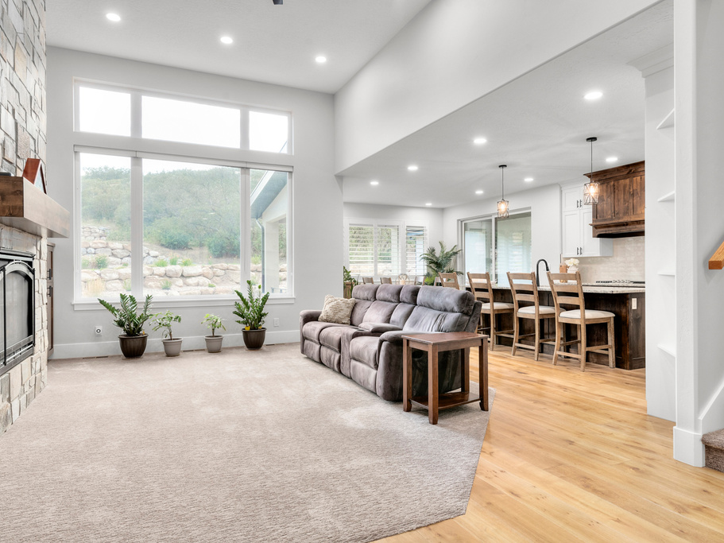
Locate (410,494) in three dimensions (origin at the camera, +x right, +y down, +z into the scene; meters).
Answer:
(0.22, 1.01, 2.02)

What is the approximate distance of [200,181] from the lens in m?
6.21

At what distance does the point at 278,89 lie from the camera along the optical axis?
6596 mm

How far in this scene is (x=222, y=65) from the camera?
5.92 m

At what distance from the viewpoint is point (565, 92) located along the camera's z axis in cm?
388

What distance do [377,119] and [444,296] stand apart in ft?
9.21

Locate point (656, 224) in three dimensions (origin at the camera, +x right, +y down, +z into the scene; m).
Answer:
(2.06, -0.33, 3.14)

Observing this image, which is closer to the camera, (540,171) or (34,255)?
(34,255)

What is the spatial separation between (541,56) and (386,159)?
291 cm

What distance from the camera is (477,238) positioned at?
10.1 metres

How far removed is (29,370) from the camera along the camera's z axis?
11.2 feet

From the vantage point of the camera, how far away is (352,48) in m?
5.48

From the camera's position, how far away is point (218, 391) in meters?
3.85

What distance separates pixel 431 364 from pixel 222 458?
1.41 meters

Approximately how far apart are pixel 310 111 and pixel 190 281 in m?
3.10

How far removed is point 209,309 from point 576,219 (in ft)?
20.1

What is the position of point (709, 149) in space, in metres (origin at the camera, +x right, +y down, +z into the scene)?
(1.85, -0.65, 2.39)

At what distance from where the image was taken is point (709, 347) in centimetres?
239

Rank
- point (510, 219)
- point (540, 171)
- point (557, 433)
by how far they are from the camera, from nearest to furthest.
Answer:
point (557, 433) → point (540, 171) → point (510, 219)

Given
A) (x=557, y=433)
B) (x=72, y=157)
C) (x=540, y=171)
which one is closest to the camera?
(x=557, y=433)

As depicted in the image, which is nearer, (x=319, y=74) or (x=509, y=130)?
(x=509, y=130)

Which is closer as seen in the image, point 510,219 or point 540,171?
point 540,171

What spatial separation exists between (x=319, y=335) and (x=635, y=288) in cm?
344
